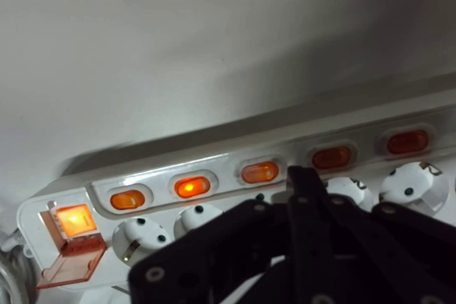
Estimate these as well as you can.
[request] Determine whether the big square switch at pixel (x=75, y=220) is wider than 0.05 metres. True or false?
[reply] false
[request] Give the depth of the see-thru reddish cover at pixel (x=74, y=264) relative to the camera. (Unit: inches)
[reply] around 7.5 inches
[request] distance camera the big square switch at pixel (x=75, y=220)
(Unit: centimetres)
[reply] around 19.9 centimetres
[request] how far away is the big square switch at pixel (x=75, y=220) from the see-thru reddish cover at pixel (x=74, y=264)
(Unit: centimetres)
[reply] around 2.7 centimetres
